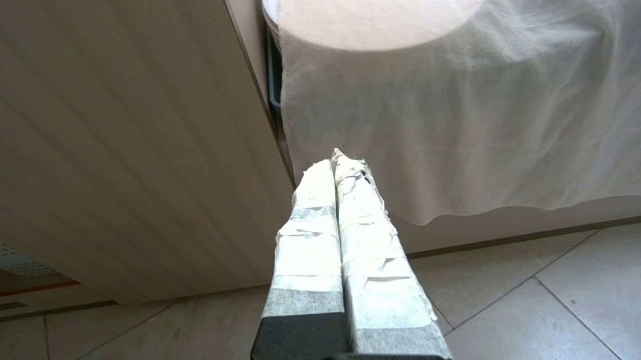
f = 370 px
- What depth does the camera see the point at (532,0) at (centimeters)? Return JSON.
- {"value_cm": 38.6}
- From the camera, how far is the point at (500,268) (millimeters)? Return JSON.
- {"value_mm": 695}
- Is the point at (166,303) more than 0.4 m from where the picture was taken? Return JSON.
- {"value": true}
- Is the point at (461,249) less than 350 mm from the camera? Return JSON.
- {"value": false}
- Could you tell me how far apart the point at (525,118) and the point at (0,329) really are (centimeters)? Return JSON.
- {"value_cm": 108.2}
